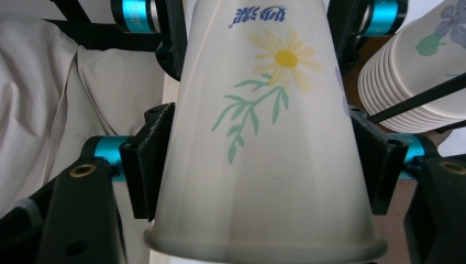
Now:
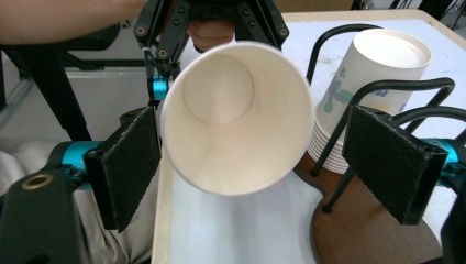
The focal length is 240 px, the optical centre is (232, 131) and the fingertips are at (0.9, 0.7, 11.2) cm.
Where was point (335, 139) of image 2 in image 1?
[423, 102]
